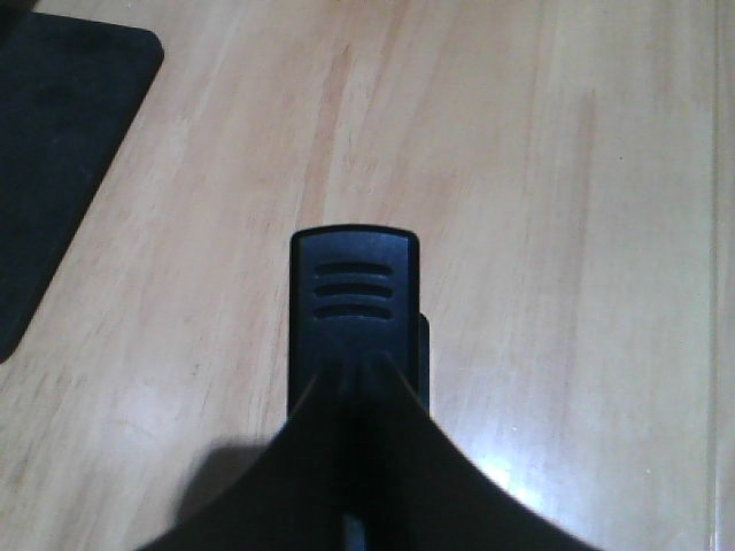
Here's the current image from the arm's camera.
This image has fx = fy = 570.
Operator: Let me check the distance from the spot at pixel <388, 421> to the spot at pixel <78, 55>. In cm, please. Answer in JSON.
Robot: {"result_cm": 28.1}
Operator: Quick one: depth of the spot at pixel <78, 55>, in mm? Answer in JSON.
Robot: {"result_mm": 292}
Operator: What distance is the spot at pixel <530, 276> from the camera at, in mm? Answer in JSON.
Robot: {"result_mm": 221}
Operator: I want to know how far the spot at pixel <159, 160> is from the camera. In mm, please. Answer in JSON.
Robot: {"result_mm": 265}
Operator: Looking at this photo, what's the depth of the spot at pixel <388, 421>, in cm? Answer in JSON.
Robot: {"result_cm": 8.8}
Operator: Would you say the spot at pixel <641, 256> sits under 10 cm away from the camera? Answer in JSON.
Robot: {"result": false}
